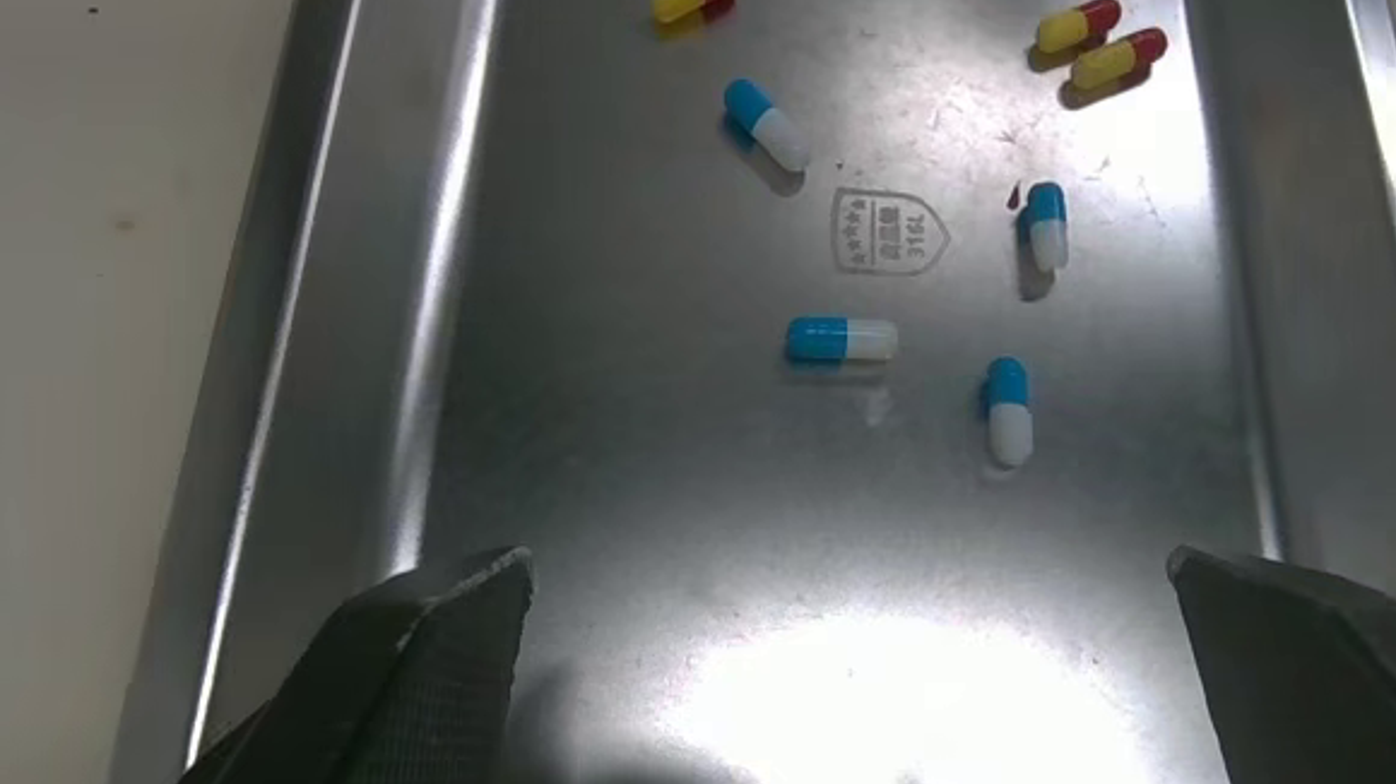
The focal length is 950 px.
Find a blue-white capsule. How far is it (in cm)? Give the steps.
Position in the image: (1007, 393)
Endpoints: (1004, 357), (1012, 467)
Size in pixels = sqrt((1012 - 1004)^2 + (467 - 357)^2) = 110 px
Real size ≈ 2.1 cm
Distance = focal length * real size / size in pixels = 950 * 2.1 / 110 = 18.1 cm
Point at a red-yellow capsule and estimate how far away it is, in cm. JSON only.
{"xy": [1093, 20], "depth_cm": 20.5}
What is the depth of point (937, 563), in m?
0.16
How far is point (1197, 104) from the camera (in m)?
0.20
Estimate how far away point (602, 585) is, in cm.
15.7
